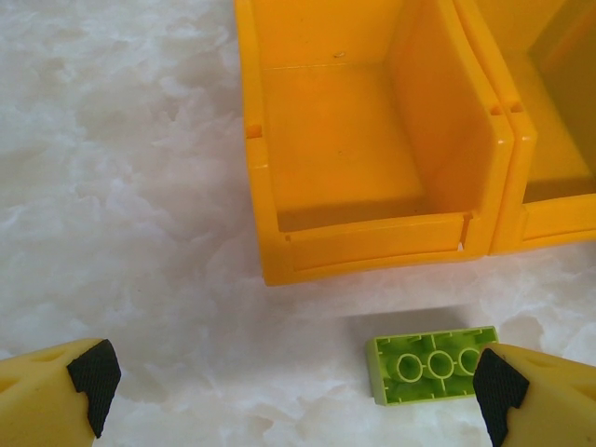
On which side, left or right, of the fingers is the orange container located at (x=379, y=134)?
Right
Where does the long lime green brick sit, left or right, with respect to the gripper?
Right
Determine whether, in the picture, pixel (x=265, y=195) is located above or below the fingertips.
Above
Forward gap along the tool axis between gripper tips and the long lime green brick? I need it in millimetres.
63 mm
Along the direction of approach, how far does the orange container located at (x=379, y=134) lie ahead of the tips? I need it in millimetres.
187 mm
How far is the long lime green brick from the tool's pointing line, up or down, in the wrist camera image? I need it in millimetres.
Down: 70 mm
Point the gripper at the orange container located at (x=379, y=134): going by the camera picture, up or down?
Up
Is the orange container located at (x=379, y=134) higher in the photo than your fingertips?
Yes
